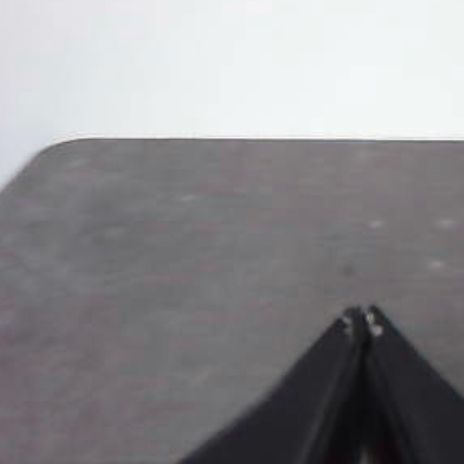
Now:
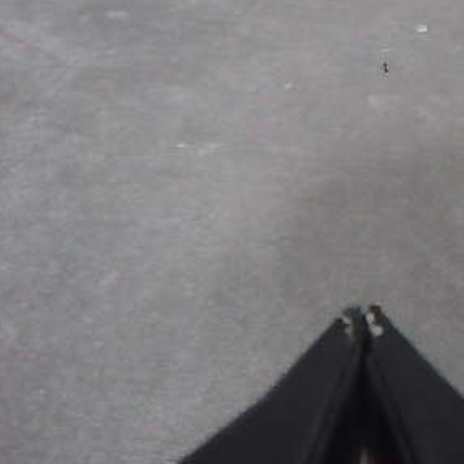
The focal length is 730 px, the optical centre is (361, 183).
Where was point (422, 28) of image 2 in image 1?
[375, 223]
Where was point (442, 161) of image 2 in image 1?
hidden
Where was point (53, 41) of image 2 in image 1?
[61, 268]
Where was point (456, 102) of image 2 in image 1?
[402, 304]
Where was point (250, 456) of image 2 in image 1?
on the gripper
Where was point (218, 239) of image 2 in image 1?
out of view
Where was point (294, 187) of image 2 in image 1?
hidden
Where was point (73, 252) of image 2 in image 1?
out of view
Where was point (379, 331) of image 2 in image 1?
on the gripper
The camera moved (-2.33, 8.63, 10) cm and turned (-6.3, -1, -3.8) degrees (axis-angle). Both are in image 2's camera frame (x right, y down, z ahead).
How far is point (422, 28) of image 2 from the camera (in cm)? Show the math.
Same point in image 1: (375, 223)
Lens distortion: small
Without the rotation = (375, 223) rotated by (6.3, 1, 3.8) degrees = (388, 144)
Disparity in y = 144 − 28 = 116 px
Pixels from centre = 144 − 183 = -39 px
Depth = (focal length × move down − pixels from centre × move ahead) / disparity = (730 × 8.63 − (-39) × 10) / 116 = (6299.9 − (-390)) / 116 = 6689.9 / 116 = 57.7 cm
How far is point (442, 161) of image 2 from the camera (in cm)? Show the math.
Same point in image 1: hidden, so can't triangulate
Depth ≈ 40.7 cm
